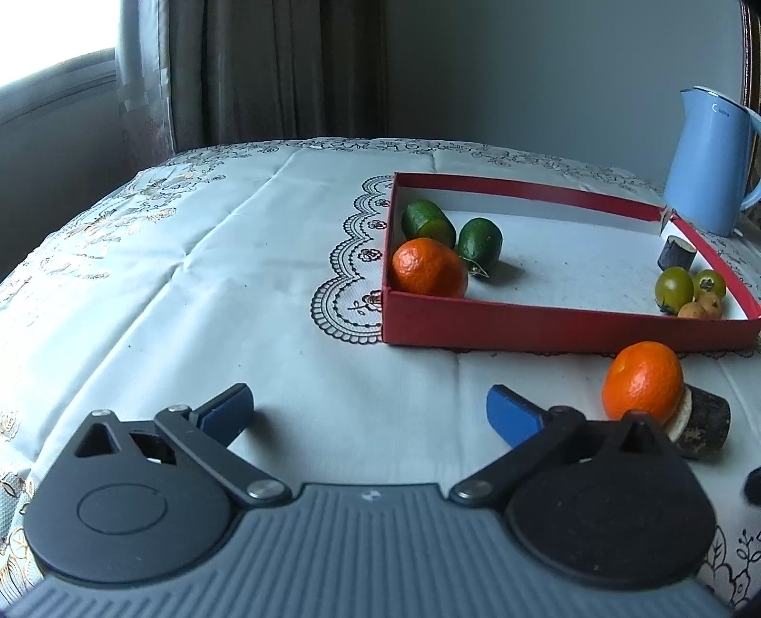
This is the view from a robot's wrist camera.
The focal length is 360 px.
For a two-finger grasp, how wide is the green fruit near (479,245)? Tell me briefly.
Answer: Probably around 28 mm.
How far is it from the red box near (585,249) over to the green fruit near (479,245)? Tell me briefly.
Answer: Best guess: 125 mm.
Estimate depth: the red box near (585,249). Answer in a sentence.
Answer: The depth is 265 mm.
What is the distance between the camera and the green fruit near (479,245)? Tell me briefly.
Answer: Estimated at 217 mm.
